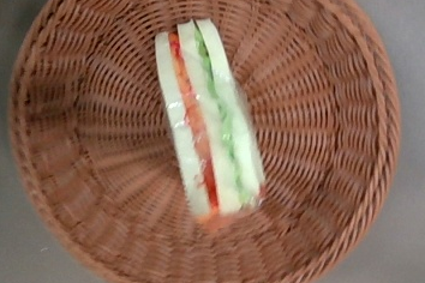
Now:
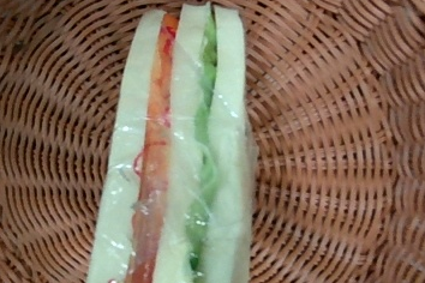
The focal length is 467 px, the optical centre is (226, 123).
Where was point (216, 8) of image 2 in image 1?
[197, 21]
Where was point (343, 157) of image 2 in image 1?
[298, 84]
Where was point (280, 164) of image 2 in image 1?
[262, 100]
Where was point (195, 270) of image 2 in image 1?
[232, 159]
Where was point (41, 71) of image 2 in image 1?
[100, 90]
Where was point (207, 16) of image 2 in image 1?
[193, 27]
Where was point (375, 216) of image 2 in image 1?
[328, 114]
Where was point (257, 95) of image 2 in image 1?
[236, 63]
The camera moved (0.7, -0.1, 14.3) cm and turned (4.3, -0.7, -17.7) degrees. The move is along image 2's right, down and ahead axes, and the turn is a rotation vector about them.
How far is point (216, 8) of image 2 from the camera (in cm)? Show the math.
Match in image 1: (197, 21)
Lens distortion: small
Corrected for the turn = (197, 21) rotated by (-4.3, 0.7, 17.7) degrees = (230, 54)
Shift in y = 54 - 8 = 46 px
Pixels from centre = 54 - 123 = -69 px
Depth = (focal length × move down - pixels from centre × move ahead) / shift = (467 × (-0.1) - (-69) × 14.3) / 46 = (-46.7 - (-986.7)) / 46 = 940 / 46 = 20.4 cm
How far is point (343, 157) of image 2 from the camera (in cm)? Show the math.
Match in image 1: (298, 84)
Lens distortion: small
Corrected for the turn = (298, 84) rotated by (-4.3, 0.7, 17.7) degrees = (307, 143)
Shift in x = 307 - 343 = -36 px
Pixels from centre = 307 - 226 = 81 px
Depth = (focal length × move right - pixels from centre × move ahead) / shift = (467 × 0.7 - 81 × 14.3) / (-36) = (326.9 - 1158.3) / (-36) = -831.4 / (-36) = 23.1 cm
